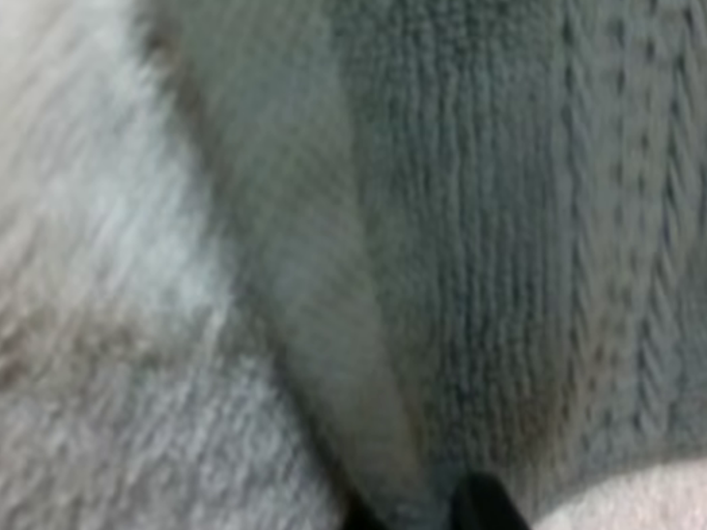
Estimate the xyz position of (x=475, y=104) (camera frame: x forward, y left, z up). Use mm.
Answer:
(99, -15, 19)

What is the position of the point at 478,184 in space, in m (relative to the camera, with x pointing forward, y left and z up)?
(0.102, -0.016, 0.010)

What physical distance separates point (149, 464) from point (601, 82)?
72mm

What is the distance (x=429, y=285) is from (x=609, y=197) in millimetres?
28

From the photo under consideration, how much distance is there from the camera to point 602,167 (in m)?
0.11

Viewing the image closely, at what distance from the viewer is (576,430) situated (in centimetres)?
12.0

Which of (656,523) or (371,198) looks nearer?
(371,198)

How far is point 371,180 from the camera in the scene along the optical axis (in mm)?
98

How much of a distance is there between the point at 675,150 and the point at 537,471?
5.0cm

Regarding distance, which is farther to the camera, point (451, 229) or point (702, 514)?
point (702, 514)

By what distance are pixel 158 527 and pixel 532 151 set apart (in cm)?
6.4

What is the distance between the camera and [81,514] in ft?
0.30

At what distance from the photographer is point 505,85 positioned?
99 mm

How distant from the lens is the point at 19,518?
0.292ft

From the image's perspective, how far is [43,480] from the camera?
0.09 metres

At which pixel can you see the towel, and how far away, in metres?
(507, 220), 0.106 metres

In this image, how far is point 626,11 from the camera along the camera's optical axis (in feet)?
0.34

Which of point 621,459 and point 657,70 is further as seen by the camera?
point 621,459
